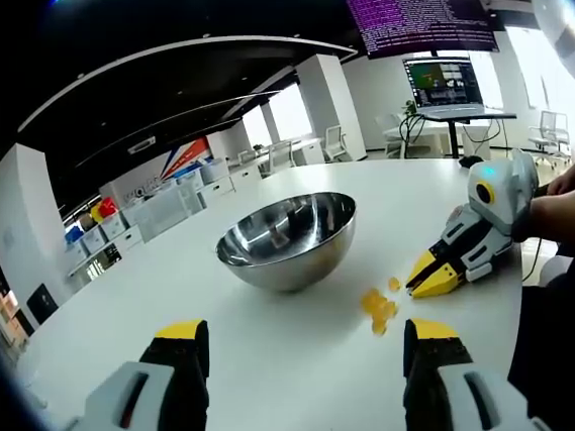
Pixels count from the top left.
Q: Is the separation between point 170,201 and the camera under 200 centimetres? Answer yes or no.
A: Yes.
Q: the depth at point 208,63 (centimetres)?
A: From the lens, point 208,63 is about 274 centimetres away.
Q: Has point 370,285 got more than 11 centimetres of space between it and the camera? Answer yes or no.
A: Yes.
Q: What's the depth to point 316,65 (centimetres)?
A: Point 316,65 appears at a camera distance of 352 centimetres.
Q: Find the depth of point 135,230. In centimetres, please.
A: The depth of point 135,230 is 177 centimetres.
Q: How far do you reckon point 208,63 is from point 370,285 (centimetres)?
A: A string stretched from point 208,63 to point 370,285 would measure 392 centimetres.
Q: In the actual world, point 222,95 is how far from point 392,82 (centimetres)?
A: Between point 222,95 and point 392,82, the distance is 392 centimetres.
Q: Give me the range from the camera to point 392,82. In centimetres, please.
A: Relative to the camera, point 392,82 sits at a depth of 342 centimetres.
